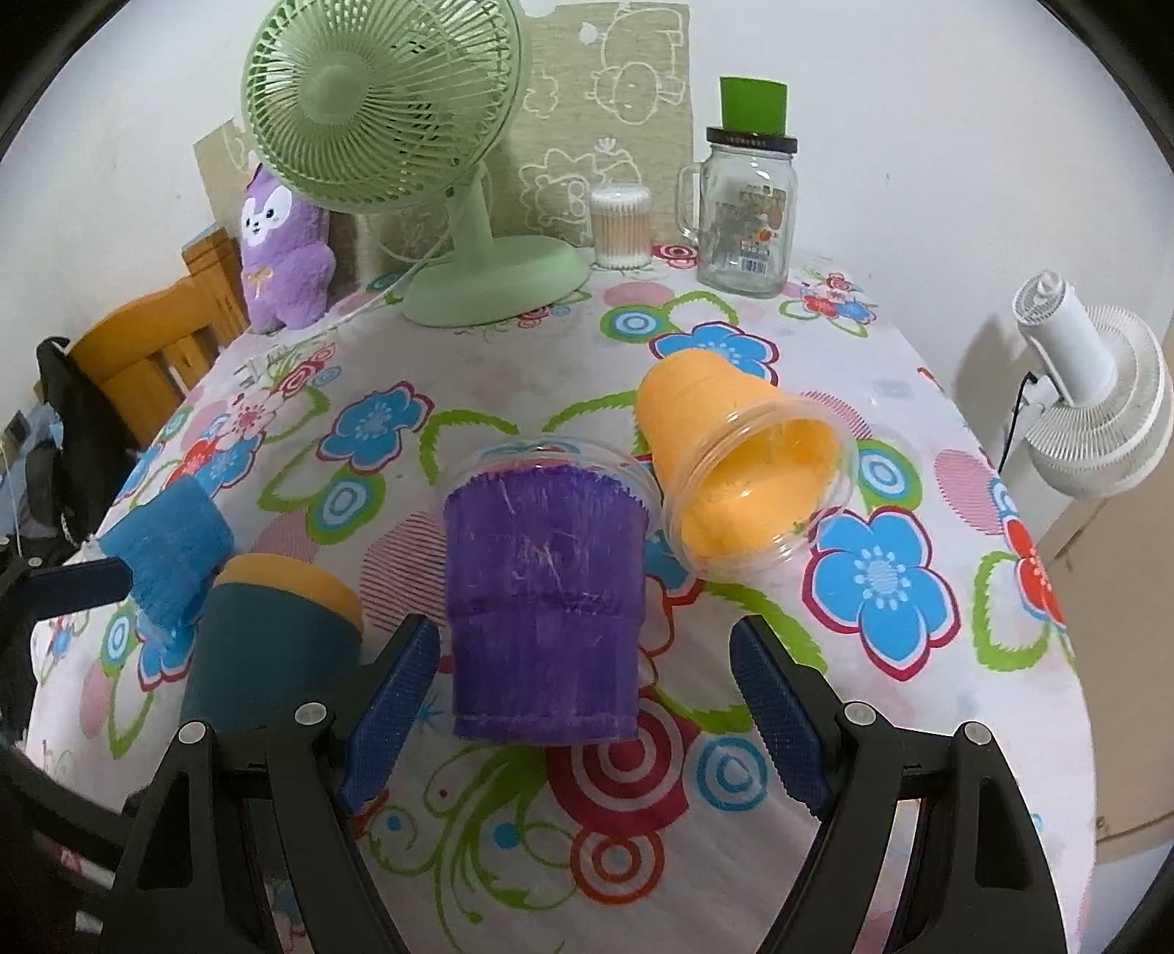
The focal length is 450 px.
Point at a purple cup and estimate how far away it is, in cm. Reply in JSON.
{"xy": [544, 602], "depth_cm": 10.8}
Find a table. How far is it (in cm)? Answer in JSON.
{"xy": [905, 706], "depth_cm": 12.5}
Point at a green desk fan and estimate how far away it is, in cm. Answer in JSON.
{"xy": [441, 184], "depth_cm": 23.8}
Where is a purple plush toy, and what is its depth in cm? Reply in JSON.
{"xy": [283, 250], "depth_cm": 33.1}
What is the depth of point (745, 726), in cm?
13.2
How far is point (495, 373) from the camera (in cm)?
27.7
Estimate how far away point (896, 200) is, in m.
0.331
